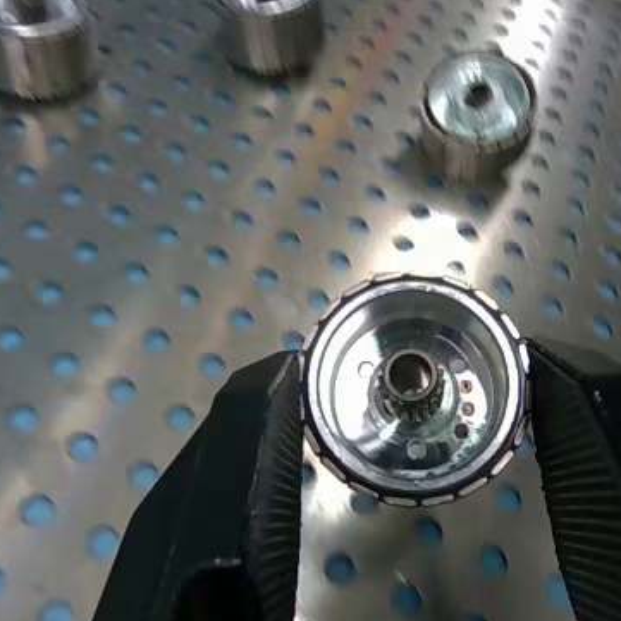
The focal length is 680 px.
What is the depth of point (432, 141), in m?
0.234
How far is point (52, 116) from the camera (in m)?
0.226
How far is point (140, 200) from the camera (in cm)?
21.0
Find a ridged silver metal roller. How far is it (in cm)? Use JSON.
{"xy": [270, 33], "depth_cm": 24.4}
